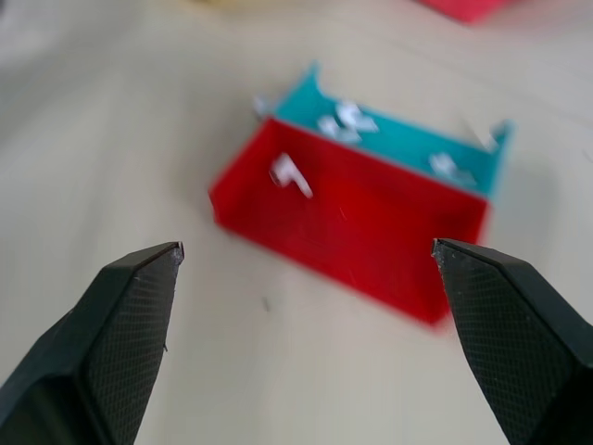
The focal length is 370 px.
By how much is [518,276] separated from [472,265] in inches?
0.50

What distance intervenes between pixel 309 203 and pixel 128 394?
25.1 centimetres

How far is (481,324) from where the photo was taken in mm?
79

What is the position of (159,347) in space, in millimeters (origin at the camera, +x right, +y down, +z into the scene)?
(-31, 29, 85)

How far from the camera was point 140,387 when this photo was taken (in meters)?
0.07

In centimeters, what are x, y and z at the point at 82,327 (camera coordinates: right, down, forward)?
(-3.5, 1.8, 6.1)

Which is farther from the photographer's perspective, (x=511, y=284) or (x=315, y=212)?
(x=315, y=212)

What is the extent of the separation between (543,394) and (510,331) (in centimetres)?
1.1

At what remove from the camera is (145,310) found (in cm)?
7.6

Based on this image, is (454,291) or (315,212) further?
(315,212)

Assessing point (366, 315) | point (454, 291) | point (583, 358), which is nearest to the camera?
point (583, 358)

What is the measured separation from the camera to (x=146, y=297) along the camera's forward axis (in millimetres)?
77

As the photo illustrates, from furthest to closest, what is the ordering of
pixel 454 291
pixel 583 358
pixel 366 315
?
pixel 366 315 > pixel 454 291 > pixel 583 358

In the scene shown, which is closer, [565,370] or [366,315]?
[565,370]

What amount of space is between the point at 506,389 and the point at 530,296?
21 mm

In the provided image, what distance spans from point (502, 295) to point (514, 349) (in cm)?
1.0

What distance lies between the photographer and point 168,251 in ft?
0.31

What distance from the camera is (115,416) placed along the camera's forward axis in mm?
63

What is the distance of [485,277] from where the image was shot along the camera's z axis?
0.252 feet

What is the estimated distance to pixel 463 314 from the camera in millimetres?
87

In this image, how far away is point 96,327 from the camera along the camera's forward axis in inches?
2.40

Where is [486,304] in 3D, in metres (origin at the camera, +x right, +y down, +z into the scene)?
(0.041, 0.017, 0.076)

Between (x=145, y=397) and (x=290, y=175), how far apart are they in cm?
25.3
